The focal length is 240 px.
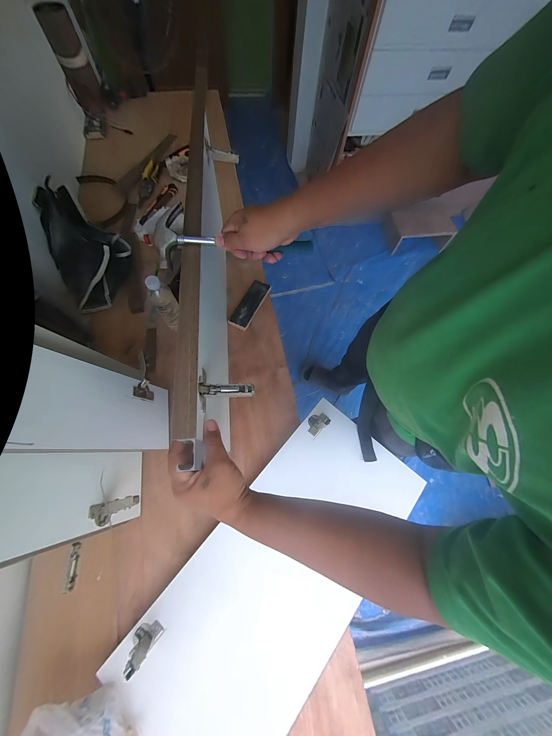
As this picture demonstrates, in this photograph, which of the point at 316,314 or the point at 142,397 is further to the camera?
the point at 316,314

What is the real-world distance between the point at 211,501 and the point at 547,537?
0.302 metres

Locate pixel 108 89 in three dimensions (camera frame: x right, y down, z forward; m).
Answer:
(-0.783, -1.305, 1.138)

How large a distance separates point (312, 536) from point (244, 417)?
0.358 meters

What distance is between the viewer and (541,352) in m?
0.159

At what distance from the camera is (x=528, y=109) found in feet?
0.733

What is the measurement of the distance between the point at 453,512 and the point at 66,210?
5.913ft

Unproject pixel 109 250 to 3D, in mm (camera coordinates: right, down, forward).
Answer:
(-429, -303, 628)

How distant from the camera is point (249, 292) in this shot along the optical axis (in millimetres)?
759

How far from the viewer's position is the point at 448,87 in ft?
3.999

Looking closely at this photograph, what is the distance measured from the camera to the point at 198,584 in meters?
0.640

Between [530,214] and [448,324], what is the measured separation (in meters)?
0.087

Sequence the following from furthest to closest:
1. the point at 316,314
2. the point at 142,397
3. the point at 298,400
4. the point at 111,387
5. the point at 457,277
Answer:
1. the point at 316,314
2. the point at 298,400
3. the point at 142,397
4. the point at 111,387
5. the point at 457,277

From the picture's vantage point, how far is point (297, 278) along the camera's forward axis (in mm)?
1570

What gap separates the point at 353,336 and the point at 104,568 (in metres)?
1.384

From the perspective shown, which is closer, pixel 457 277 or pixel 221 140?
pixel 457 277

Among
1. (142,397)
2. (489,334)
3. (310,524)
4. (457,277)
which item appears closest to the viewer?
(489,334)

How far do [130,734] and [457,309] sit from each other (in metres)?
0.794

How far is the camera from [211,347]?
68.7 cm

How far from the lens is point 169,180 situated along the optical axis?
0.970 meters

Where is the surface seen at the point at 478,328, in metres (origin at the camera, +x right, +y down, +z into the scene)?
(0.165, -0.032, 0.198)

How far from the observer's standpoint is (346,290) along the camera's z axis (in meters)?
1.599
